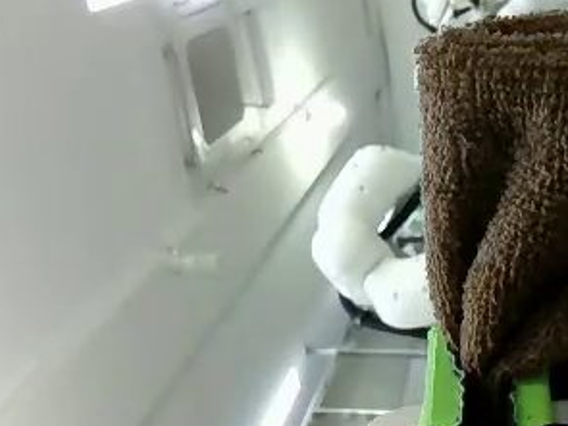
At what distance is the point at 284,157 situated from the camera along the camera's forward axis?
12.794 ft

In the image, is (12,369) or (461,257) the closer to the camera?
(461,257)

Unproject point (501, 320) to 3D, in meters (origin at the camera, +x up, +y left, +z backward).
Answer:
(-0.018, -0.035, -0.108)

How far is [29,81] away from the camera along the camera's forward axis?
210.9cm

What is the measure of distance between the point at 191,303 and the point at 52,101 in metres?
1.146

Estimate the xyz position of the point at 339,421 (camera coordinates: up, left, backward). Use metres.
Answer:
(-1.209, -0.307, -3.953)

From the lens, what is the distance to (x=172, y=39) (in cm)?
287.7

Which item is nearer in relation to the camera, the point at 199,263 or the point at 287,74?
the point at 199,263

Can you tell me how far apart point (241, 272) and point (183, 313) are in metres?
0.528

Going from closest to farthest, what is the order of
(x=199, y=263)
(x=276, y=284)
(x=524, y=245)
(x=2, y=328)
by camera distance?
(x=524, y=245)
(x=2, y=328)
(x=199, y=263)
(x=276, y=284)

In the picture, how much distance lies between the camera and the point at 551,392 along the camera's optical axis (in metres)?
0.118

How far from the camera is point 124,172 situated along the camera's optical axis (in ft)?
8.481

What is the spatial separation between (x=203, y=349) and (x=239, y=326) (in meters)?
0.329

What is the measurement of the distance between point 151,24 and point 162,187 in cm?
66.1

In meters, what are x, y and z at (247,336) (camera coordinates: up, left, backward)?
(-0.607, 0.185, -3.423)

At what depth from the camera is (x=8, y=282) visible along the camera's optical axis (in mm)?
2031

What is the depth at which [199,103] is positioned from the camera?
3097 millimetres

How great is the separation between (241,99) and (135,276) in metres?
1.214

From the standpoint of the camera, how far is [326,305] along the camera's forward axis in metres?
4.354

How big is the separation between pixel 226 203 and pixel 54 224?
117.7cm

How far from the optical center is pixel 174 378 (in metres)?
2.845

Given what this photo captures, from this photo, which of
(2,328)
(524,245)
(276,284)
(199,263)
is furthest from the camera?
(276,284)
